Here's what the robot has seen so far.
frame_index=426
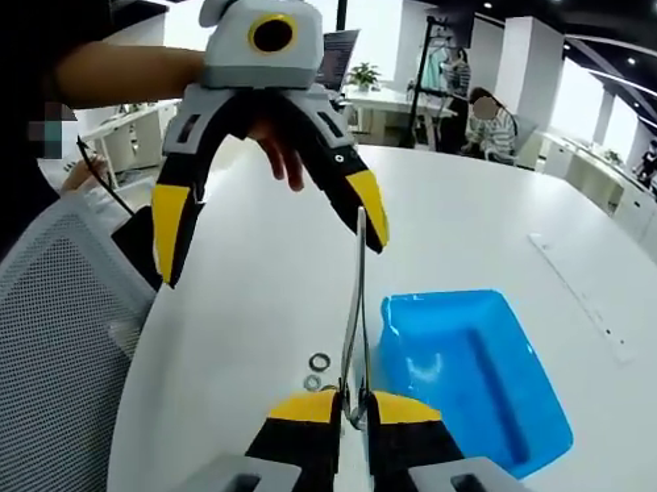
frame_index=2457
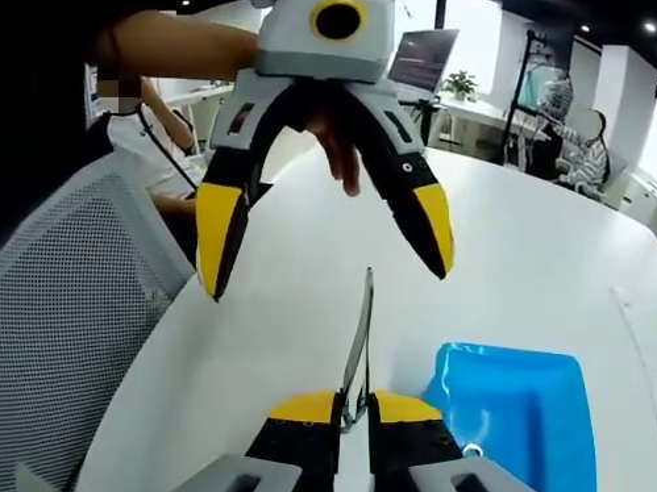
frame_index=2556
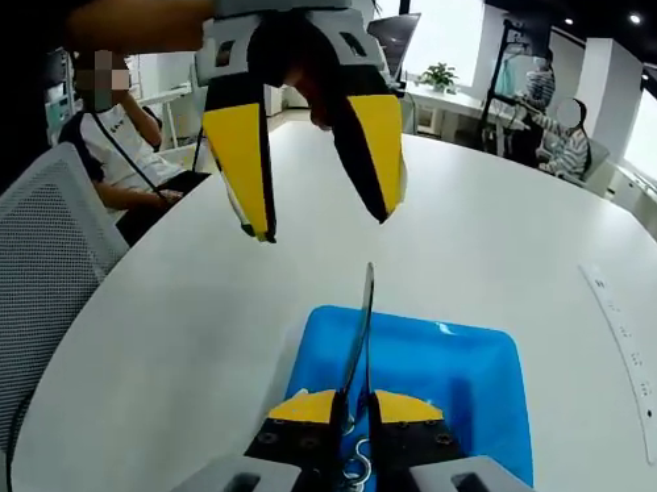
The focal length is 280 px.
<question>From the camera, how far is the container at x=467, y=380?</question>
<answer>About 6.1 inches.</answer>
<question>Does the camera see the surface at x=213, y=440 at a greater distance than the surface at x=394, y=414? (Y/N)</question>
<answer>Y.</answer>
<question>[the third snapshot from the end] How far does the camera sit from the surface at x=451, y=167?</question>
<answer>It's roughly 26.6 inches from the lens.</answer>
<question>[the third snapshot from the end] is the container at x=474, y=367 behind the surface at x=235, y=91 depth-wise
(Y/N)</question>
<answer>Y.</answer>
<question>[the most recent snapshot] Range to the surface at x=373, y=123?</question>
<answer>Estimated at 3.6 inches.</answer>
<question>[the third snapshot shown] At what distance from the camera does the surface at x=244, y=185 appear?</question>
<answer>The camera is 3.3 inches from the surface at x=244, y=185.</answer>
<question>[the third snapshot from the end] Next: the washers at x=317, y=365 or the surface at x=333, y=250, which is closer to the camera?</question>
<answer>The washers at x=317, y=365, it seems.</answer>
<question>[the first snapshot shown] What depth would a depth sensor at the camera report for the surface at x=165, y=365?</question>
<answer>The surface at x=165, y=365 sits about 8.4 inches away.</answer>
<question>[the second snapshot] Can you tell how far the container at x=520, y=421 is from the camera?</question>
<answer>It's about 5.8 inches away.</answer>
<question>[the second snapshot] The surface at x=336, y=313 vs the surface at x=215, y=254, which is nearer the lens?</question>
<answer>The nearer one is the surface at x=215, y=254.</answer>
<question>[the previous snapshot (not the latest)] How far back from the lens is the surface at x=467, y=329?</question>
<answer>8.9 inches, roughly.</answer>
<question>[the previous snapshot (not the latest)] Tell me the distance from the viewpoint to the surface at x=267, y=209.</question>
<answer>Around 15.3 inches.</answer>
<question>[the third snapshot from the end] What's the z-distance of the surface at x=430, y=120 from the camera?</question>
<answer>82.3 inches from the camera.</answer>
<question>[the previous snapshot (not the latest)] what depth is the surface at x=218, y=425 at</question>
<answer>The surface at x=218, y=425 sits about 6.2 inches away.</answer>
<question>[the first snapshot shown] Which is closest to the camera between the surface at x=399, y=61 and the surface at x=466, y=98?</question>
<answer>The surface at x=466, y=98.</answer>
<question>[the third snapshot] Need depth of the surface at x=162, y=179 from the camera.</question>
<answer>Its depth is about 31.3 inches.</answer>
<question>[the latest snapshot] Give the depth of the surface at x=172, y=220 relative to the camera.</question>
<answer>Depth: 12.4 inches.</answer>
